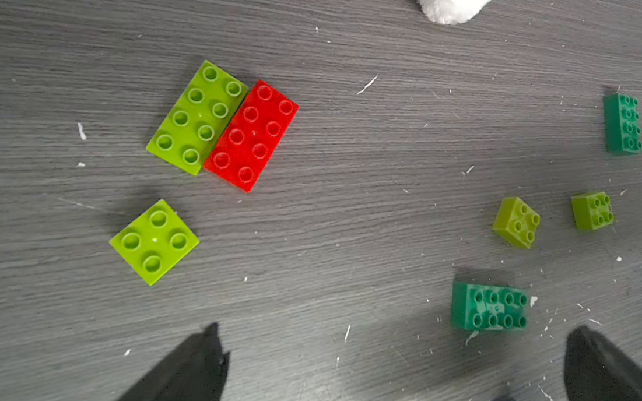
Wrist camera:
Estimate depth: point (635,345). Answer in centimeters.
39.5
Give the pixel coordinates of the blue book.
can't see any blue book
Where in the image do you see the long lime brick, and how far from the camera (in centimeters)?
(197,118), 25.5 cm
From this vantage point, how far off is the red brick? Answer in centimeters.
25.7
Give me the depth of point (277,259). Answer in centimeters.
28.0
